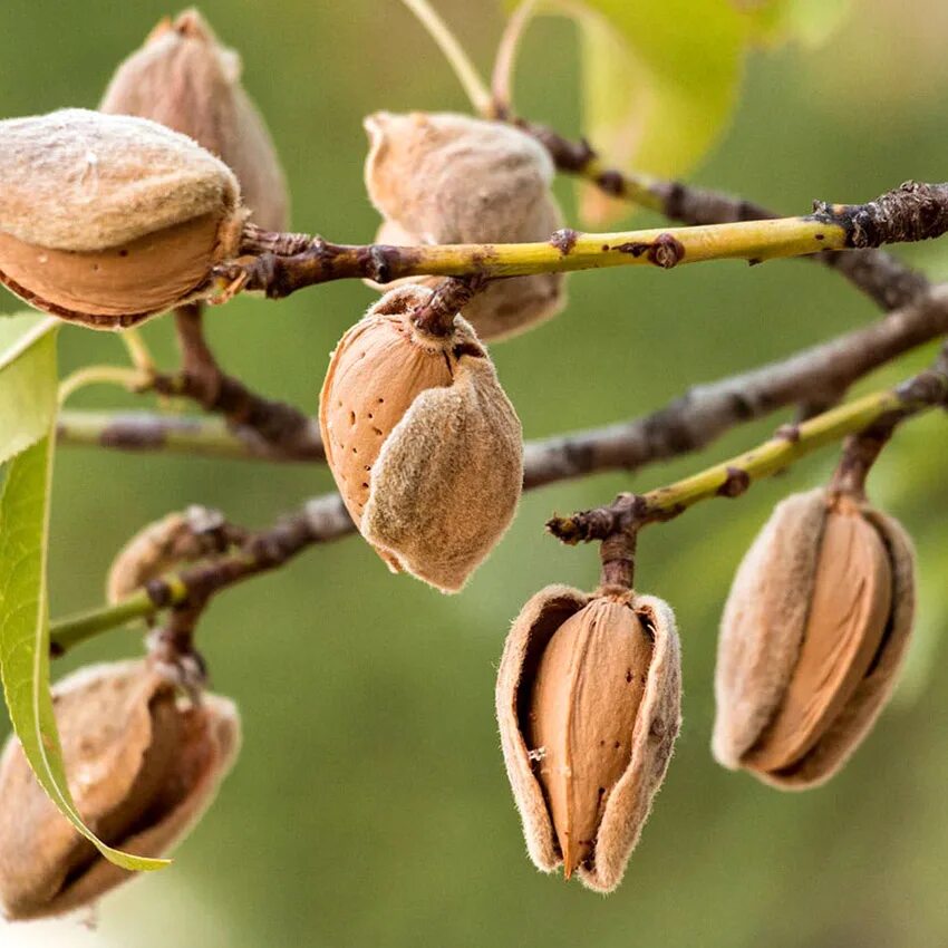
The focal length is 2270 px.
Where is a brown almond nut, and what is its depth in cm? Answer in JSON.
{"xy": [588, 724], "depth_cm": 28.0}
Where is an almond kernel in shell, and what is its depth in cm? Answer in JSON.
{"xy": [588, 718], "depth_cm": 28.0}
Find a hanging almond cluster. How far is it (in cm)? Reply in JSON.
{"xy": [422, 442], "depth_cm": 27.3}
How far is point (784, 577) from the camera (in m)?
0.32
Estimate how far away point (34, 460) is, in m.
0.33
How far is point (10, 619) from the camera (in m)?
0.32
